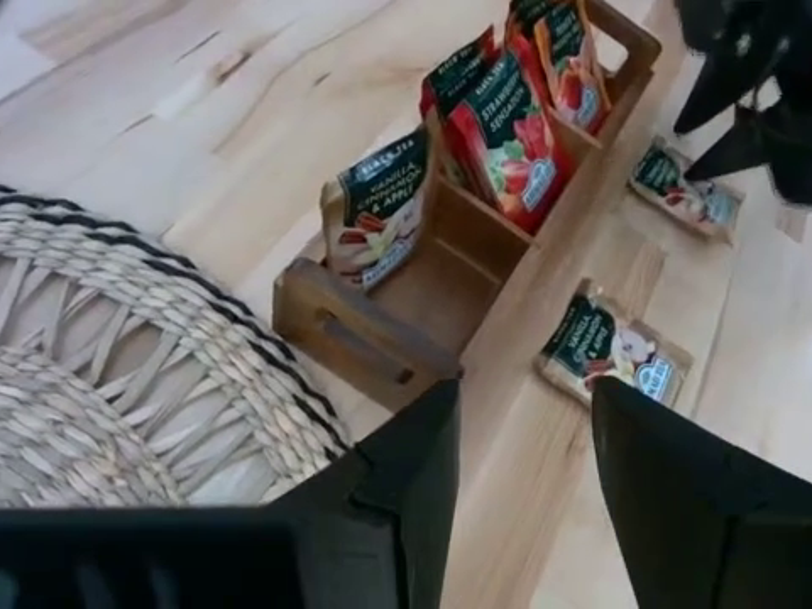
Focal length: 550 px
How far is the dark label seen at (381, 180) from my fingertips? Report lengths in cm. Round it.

11 cm.

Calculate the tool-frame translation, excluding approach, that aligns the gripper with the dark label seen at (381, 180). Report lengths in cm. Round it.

Left: 5 cm, up: 3 cm.

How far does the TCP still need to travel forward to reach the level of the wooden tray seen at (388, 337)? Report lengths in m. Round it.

0.07 m.

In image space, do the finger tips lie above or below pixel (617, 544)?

Above.

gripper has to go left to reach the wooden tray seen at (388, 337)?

Yes.

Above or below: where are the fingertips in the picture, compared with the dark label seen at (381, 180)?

Below.

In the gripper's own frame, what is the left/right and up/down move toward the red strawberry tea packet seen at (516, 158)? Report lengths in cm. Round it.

Right: 1 cm, up: 4 cm.

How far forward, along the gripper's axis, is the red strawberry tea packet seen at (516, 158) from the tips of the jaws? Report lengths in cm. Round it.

16 cm.

